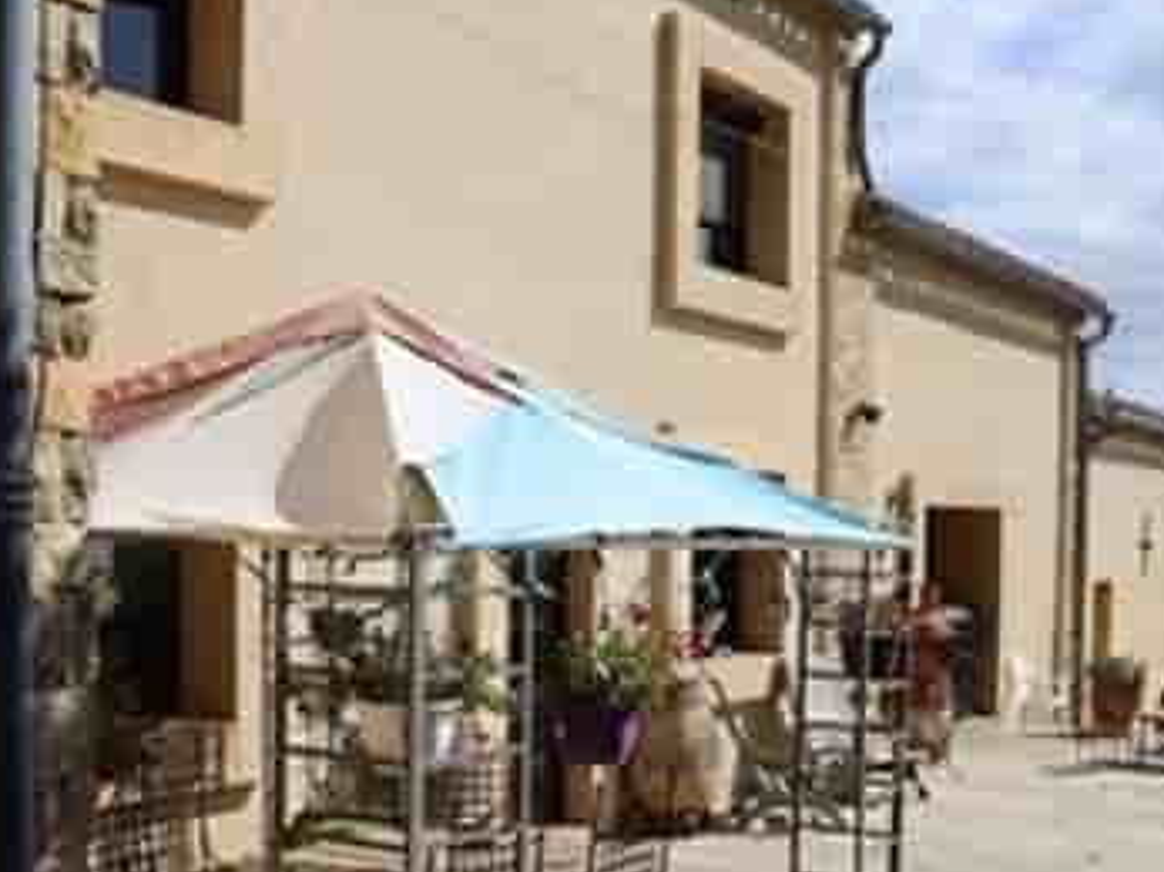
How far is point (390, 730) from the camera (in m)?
5.715
